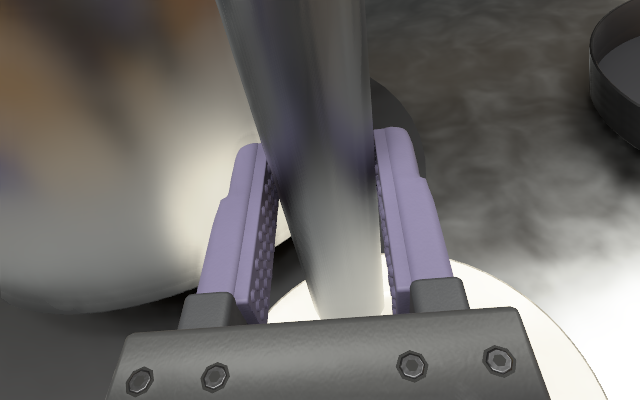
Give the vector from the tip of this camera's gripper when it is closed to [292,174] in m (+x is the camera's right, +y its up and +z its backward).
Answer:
(-0.009, -0.007, 0.021)

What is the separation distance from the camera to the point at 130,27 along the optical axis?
18.7 centimetres

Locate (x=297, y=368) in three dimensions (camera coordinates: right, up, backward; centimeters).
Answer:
(-0.4, -2.7, -6.5)

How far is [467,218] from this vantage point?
368mm

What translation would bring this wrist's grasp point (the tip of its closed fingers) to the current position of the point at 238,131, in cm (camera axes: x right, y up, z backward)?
(-5.0, 2.7, -11.5)

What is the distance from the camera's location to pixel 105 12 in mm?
180

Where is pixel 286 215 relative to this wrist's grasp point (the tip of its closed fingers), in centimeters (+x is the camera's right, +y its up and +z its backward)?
(-1.2, -1.9, -0.3)

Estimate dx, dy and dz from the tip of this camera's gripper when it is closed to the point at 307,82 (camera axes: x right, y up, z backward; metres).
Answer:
(-0.004, 0.011, 0.043)

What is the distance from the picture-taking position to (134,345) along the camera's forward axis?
7.2cm

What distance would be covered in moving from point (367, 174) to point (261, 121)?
1.34 inches

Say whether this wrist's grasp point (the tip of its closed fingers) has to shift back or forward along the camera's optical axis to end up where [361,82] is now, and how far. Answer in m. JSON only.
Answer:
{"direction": "back", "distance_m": 0.034}

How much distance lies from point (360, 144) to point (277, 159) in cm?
2.2

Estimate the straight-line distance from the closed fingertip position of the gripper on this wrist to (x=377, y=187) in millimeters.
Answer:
25

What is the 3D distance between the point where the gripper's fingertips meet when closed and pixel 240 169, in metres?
0.03

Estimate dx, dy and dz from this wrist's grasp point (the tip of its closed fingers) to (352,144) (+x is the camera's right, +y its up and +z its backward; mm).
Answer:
(7, 0, 27)

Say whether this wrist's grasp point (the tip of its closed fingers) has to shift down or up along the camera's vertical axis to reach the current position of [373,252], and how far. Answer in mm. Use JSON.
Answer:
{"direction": "down", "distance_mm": 32}

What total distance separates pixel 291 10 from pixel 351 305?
11.2 cm

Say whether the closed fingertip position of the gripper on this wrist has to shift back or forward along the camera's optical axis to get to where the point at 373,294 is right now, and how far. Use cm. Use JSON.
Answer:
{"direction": "forward", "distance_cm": 2.9}

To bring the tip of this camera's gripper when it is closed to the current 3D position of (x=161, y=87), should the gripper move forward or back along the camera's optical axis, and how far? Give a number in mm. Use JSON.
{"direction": "forward", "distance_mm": 78}

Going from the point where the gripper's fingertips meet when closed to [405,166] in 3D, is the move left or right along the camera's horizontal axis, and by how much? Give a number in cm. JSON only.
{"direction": "right", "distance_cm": 2.1}
